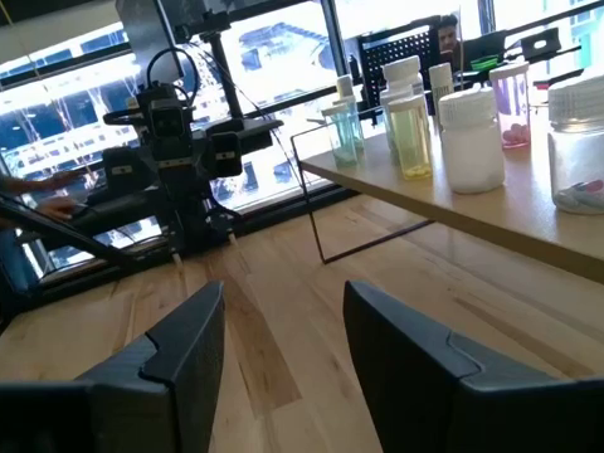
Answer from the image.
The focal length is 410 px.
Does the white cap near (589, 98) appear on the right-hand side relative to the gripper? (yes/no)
yes
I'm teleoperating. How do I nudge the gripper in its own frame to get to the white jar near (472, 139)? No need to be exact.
right by 13 centimetres, up by 2 centimetres, forward by 16 centimetres
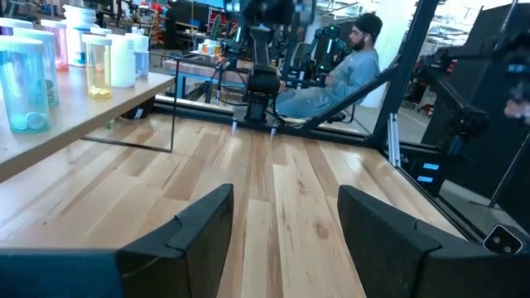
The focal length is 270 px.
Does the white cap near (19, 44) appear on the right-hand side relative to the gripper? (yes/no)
no
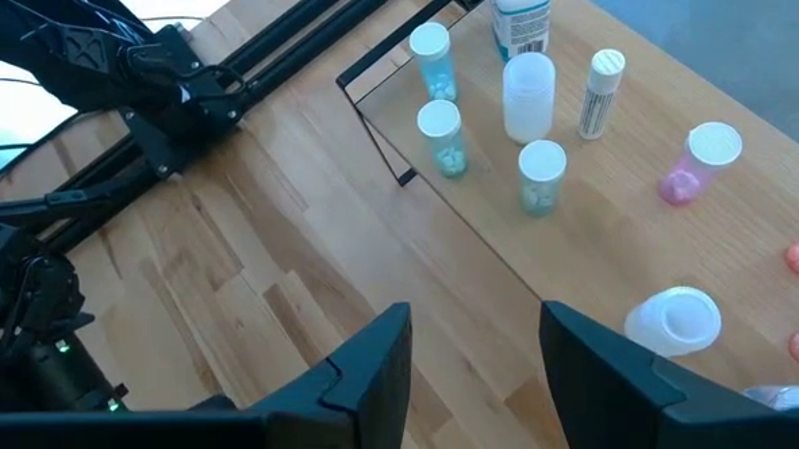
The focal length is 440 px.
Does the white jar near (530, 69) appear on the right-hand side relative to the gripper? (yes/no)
yes
